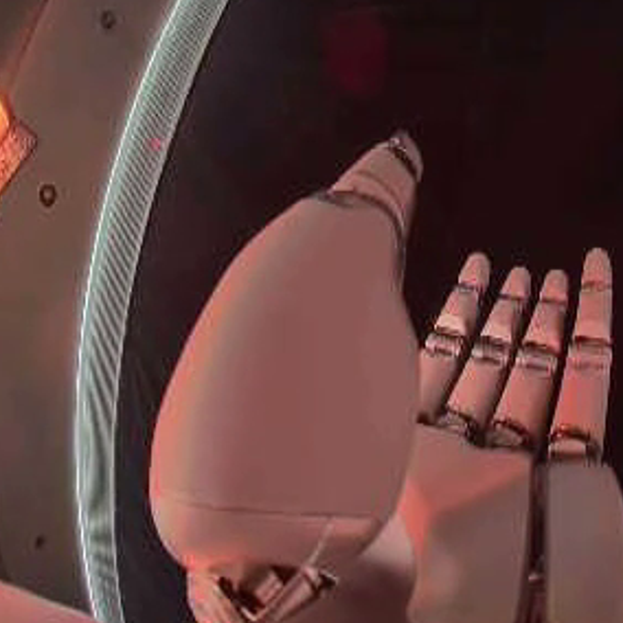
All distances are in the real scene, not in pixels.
need distance the spot at <130, 387> to the spot at <119, 209> 22.0 in
The spot at <119, 189> — depth? 41.9 in
Let me know the depth of the spot at <132, 7>. 36.8 in
How far is the spot at <154, 66> from the spot at <119, 189>? 17.5 in
Length of the straight line joining the spot at <132, 7> and the spot at <126, 279>? 37.5 in
Along the viewing direction, how far away is the spot at <130, 387>? 43.8 in
How far from the camera would you say the spot at <123, 330> is? 44.8 in
